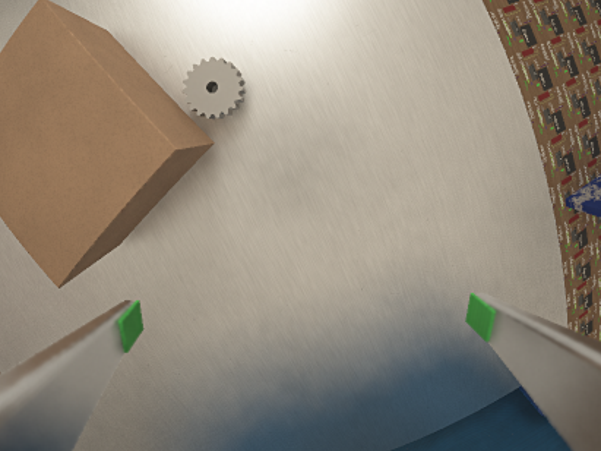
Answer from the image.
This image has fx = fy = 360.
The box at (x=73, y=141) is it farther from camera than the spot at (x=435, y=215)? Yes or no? no
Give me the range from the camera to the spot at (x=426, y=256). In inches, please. 11.0 in
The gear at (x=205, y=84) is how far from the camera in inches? 8.7 in
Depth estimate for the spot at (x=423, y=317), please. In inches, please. 11.5 in
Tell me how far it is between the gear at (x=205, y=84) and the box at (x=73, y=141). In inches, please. 3.9 in
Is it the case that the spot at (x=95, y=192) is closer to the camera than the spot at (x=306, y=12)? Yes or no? yes
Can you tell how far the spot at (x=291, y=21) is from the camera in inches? 9.1 in
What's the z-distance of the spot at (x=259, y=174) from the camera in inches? 10.2 in
